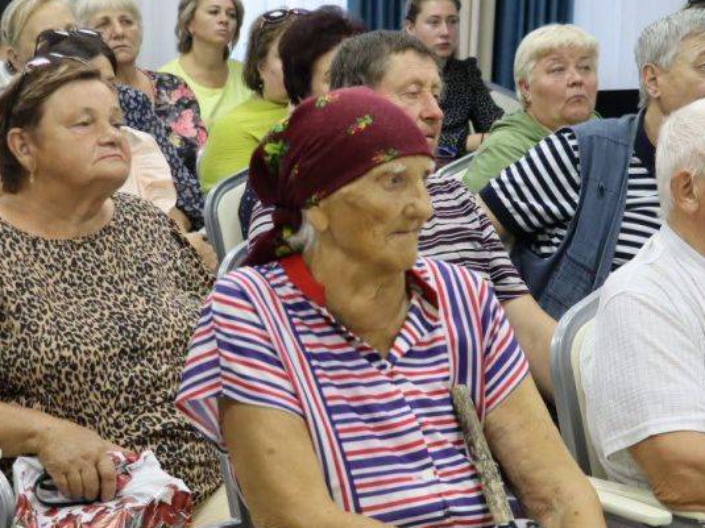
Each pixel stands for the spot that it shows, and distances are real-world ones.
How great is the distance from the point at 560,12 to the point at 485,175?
4.16 m

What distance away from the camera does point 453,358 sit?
1970mm

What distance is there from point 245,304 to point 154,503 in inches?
20.2

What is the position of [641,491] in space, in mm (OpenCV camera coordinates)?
(433, 342, 2178)

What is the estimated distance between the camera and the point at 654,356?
6.95ft

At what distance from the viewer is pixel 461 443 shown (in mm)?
1948

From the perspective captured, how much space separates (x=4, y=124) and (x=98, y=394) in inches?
21.5

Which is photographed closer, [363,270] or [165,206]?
[363,270]

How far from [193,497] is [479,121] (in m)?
3.74

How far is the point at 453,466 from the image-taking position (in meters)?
1.92

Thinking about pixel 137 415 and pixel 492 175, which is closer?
pixel 137 415

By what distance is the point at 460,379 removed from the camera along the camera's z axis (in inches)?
78.0

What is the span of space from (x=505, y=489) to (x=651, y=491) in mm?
292

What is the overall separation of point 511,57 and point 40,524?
5779 mm

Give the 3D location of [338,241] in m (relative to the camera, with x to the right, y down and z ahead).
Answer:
(-0.02, -0.03, 1.94)

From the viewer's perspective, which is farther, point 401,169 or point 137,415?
point 137,415

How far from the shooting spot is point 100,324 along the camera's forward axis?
250cm

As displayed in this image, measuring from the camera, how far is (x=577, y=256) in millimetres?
3140

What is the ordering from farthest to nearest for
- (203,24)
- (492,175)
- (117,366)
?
(203,24)
(492,175)
(117,366)

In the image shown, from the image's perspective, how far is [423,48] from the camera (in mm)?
2951

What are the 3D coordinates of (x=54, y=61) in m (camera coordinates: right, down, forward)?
(-0.55, -0.38, 2.75)

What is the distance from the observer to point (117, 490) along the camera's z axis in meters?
2.32

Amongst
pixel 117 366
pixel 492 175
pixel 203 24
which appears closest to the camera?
pixel 117 366
